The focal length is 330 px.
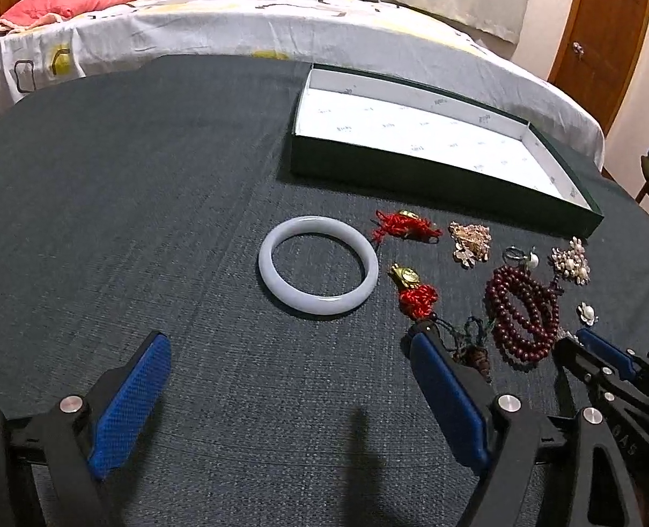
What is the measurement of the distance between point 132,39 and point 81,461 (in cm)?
78.4

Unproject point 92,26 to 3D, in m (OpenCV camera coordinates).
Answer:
(-0.526, -0.552, 0.473)

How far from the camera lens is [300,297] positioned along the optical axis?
16.5cm

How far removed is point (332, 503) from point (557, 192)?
397mm

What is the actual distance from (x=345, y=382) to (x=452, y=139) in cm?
31.3

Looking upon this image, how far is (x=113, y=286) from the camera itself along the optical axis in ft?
0.514

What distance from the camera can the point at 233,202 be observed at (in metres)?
0.215

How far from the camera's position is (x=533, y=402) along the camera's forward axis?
0.153 meters

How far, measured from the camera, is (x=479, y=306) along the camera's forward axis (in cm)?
19.4

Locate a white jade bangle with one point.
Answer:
[319,306]

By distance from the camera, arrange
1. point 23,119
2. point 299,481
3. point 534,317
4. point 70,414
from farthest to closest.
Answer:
1. point 23,119
2. point 534,317
3. point 299,481
4. point 70,414

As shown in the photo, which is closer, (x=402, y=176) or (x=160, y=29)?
(x=402, y=176)

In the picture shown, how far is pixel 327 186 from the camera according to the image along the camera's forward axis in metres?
0.243

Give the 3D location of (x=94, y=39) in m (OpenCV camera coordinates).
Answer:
(-0.516, -0.514, 0.488)

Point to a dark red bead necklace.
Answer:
(523, 314)

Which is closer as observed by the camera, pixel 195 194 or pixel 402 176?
pixel 195 194

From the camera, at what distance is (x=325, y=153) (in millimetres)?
227

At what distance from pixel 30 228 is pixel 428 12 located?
6.713 ft

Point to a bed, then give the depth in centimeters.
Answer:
[238,20], 50.3 centimeters

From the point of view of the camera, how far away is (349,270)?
0.194 meters
